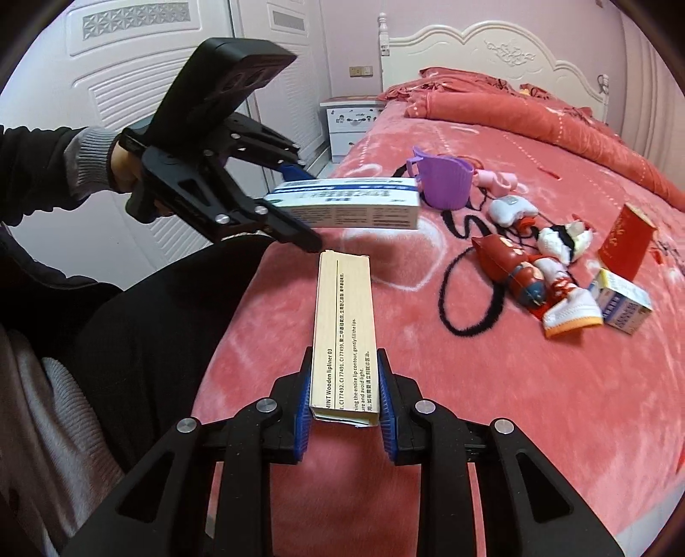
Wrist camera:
Measured across, the slim tan lipliner box located at x=345, y=330 comes to 1.0 inches.
In this photo, of the slim tan lipliner box located at x=345, y=330 and the medicine box located at x=343, y=204, the more distant one is the medicine box.
